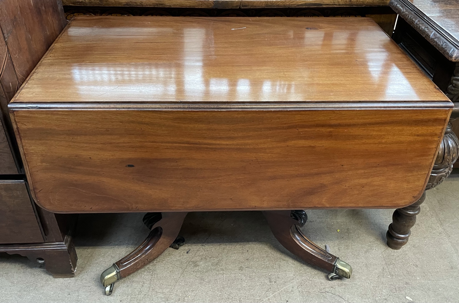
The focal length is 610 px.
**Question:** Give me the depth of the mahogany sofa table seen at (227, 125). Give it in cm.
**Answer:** 139.5 centimetres

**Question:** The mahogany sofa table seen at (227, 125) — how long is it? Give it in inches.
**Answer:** 40.9 inches

